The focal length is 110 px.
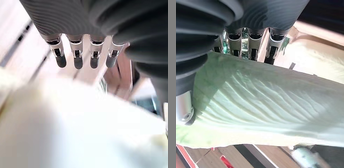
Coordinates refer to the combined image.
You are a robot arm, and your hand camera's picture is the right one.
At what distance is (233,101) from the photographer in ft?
0.295

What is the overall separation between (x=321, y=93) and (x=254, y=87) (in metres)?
0.062

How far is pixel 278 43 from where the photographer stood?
12.5 cm

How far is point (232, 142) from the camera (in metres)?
0.113

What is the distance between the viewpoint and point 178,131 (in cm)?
9.5

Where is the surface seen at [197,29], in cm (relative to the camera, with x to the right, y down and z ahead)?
(-2.6, -2.3, 4.5)

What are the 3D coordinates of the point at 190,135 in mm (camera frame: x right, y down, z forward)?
(-67, 50, 98)

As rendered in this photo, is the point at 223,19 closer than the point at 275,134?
Yes

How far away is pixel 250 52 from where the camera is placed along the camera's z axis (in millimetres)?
154

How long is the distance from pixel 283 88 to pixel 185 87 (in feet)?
0.246

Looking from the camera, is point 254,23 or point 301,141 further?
point 301,141

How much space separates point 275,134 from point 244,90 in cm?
5.2

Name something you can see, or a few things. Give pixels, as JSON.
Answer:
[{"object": "leaf", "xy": [278, 105]}]

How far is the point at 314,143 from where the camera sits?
0.376 ft

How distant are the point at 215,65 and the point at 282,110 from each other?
0.230 feet

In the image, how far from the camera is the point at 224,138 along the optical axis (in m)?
0.108

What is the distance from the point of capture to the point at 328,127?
0.357ft

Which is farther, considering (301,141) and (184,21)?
(301,141)
